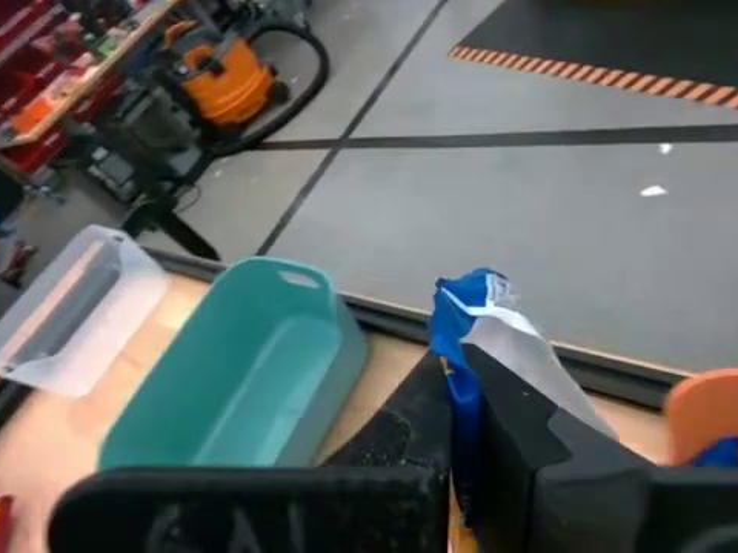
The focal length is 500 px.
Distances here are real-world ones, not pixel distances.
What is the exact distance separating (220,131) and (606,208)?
2.282 m

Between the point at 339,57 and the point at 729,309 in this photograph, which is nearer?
the point at 729,309

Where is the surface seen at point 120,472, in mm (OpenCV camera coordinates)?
(-18, 14, 36)

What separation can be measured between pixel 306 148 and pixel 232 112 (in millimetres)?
663

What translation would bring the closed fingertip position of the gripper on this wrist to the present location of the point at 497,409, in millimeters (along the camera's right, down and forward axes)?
(2, 1, -35)

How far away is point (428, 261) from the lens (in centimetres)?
157.0

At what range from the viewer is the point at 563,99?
5.473ft

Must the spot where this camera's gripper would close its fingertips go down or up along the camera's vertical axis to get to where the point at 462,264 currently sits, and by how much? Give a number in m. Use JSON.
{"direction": "up", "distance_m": 0.054}

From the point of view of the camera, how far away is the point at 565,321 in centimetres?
120.7

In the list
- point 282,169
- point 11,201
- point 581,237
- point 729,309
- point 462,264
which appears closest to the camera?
point 729,309

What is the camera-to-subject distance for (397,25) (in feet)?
8.804

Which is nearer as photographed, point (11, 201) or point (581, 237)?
point (581, 237)

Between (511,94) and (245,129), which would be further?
(245,129)

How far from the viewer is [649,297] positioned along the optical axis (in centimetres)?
112.6

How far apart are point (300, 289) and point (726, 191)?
4.017 feet

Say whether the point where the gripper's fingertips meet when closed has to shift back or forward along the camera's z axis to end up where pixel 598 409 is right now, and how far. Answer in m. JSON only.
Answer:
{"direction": "forward", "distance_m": 0.173}

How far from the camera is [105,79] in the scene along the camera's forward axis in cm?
269.5

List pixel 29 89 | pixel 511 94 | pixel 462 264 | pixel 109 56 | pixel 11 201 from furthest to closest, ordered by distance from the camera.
1. pixel 11 201
2. pixel 29 89
3. pixel 109 56
4. pixel 511 94
5. pixel 462 264

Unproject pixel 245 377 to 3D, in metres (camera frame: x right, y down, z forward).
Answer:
(-0.109, 0.090, 0.451)

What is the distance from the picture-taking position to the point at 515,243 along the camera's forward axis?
1.424 meters

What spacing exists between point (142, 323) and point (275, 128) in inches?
89.55

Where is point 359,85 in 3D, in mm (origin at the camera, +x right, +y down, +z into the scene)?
(-46, -962, 2514)

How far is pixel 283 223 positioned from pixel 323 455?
1839mm

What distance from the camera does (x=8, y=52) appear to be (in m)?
3.302

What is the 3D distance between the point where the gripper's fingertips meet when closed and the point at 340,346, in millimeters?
256

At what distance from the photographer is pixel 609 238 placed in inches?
50.01

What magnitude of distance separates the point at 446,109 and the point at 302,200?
0.714m
